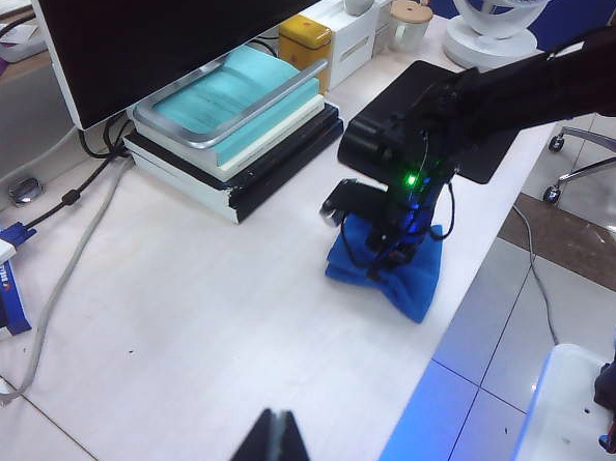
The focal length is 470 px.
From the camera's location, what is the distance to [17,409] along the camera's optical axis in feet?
1.63

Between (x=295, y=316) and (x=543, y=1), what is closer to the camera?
(x=295, y=316)

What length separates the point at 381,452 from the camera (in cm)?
48.7

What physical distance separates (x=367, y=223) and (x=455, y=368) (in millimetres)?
930

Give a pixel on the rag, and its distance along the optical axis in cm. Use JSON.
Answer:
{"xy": [413, 285], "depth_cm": 58.7}

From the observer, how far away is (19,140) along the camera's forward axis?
652 mm

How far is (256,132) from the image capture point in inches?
27.73

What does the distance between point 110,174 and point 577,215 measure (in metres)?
1.73

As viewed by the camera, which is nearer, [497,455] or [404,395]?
[404,395]

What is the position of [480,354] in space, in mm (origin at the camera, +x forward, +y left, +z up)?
(1386, -512, -369)

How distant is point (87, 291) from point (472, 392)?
1.08 metres

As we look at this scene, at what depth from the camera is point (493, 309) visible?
4.920 ft

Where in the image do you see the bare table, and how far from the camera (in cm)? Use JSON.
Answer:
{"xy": [191, 310], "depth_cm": 58.9}

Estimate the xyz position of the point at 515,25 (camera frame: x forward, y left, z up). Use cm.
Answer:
(102.2, -45.6, 45.1)

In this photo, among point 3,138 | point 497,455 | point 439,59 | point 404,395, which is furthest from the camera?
point 497,455

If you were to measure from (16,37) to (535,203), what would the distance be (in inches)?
69.67

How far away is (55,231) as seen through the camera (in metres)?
0.66

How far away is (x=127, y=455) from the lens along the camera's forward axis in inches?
18.68

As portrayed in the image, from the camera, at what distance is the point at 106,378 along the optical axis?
1.726ft
